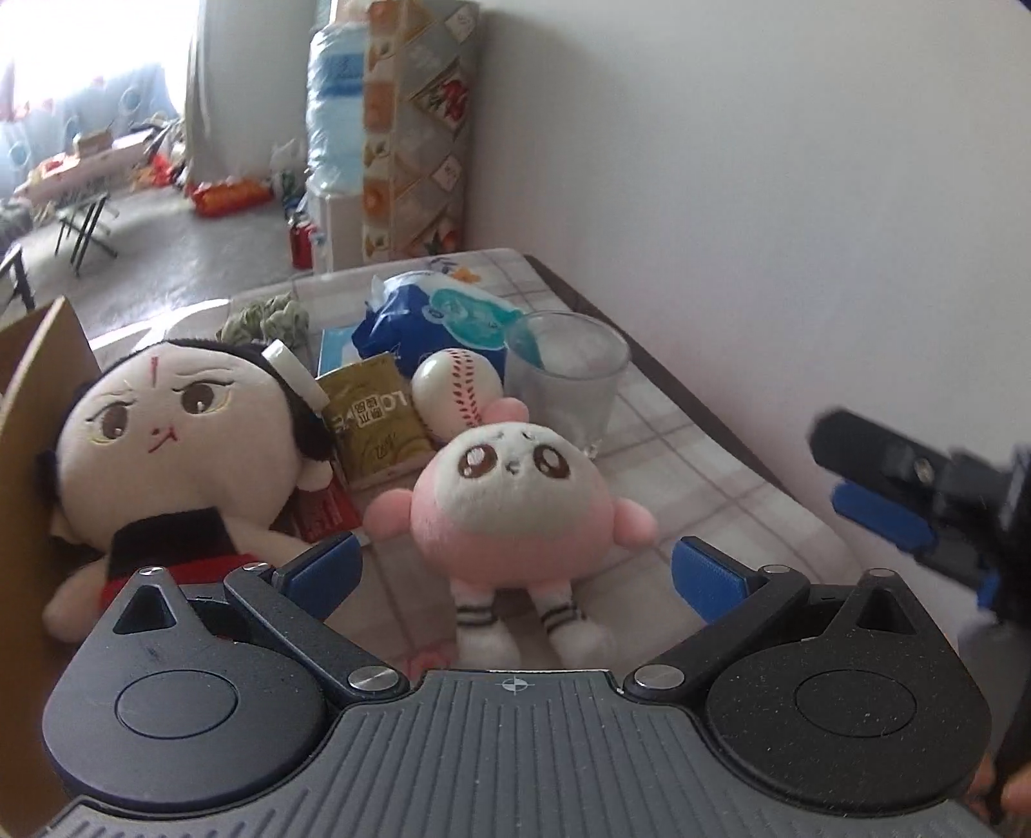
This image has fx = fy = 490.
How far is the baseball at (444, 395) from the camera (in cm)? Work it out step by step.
Physical span ≈ 5.2 cm
Opposite edges: (417, 411), (494, 368)
Span in pixels = √((494 − 417)² + (411 − 368)²) = 88 px
Depth = focal length × physical span ÷ span in pixels = 490 × 5.2 ÷ 88 = 29.0 cm
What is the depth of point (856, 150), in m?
0.299
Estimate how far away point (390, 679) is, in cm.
6.2
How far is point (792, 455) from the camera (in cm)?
46.3
